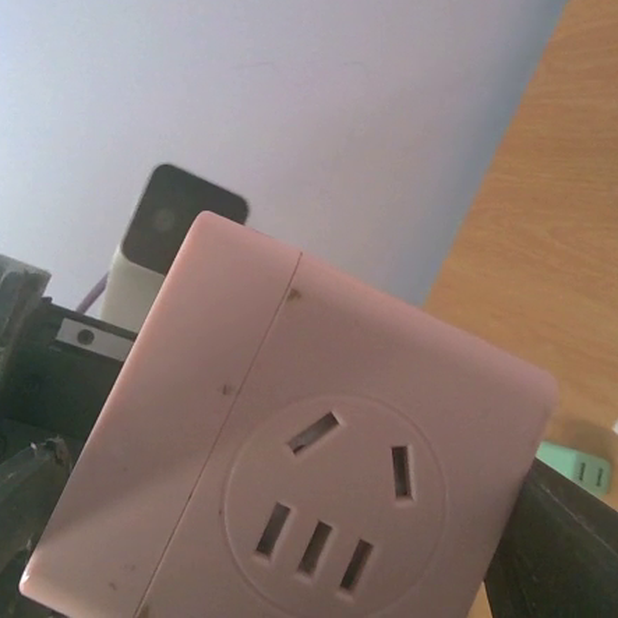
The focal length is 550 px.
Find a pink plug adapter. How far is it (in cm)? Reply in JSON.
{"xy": [307, 449], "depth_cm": 7.6}
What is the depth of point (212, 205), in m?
0.212
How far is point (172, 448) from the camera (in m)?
0.075
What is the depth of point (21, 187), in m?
0.584
